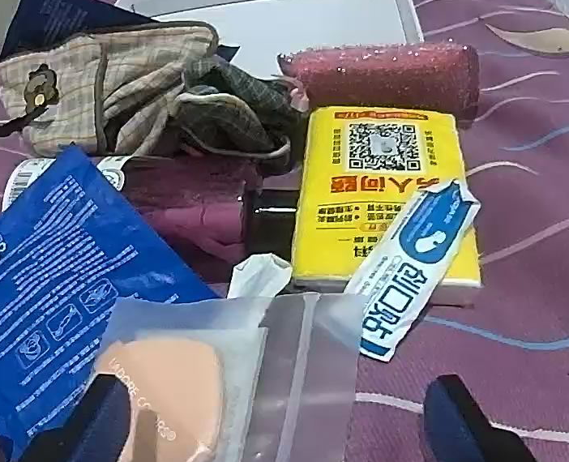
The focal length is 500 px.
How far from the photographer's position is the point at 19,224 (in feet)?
0.636

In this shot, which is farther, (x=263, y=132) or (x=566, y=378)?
(x=263, y=132)

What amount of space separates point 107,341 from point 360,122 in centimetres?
13.8

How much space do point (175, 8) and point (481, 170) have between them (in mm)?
366

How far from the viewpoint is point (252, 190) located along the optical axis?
20.1 cm

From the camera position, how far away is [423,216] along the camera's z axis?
0.175 m

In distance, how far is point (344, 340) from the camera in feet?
0.489

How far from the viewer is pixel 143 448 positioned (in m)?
0.127

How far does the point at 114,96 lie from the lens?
22.3 cm

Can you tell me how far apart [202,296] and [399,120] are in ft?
0.379

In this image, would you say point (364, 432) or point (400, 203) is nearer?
point (364, 432)

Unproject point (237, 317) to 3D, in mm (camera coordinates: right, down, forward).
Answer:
(-15, 28, 157)

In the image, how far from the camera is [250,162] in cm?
20.6

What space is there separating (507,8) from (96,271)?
374 mm

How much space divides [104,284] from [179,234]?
0.037m

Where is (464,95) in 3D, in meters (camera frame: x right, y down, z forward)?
(0.096, -0.073, 0.246)

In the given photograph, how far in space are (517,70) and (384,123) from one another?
6.08 inches

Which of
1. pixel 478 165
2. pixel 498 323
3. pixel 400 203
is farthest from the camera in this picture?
pixel 478 165

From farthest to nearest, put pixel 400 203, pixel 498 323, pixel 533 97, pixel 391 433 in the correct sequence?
pixel 533 97 > pixel 400 203 > pixel 498 323 > pixel 391 433

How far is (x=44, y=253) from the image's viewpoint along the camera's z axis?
0.184 meters

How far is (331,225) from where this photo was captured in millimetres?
181

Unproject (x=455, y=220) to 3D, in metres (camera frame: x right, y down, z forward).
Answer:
(0.062, -0.004, 0.173)

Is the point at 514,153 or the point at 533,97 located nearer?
the point at 514,153
